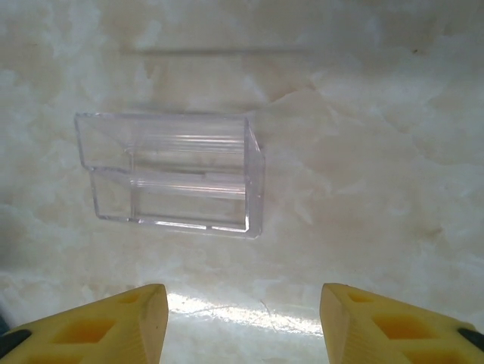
**Question:** If you stretched a string from the stand located at (x=174, y=170) straight to pixel (x=17, y=197), how long would it be (centimeters)?
**Answer:** 15.3

**Question:** What's the depth to the stand located at (x=174, y=170) (centimeters)?
**Answer:** 23.0

**Question:** Find the depth of pixel (x=204, y=195). (Unit: centimeters)
**Answer:** 22.8

**Question:** Next: depth of pixel (x=30, y=291) minus depth of pixel (x=344, y=101). (Unit: centimeters)
**Answer:** 7.0

**Question:** Say whether pixel (x=224, y=208) is located less than 32 centimetres from the camera that shot this.
**Answer:** Yes.

**Question:** Is it pixel (x=249, y=18) or pixel (x=206, y=317) that's farther from the camera?
**Answer:** pixel (x=206, y=317)

**Question:** What's the depth of pixel (x=17, y=197) in this frame (centimeters)?
**Answer:** 26.1

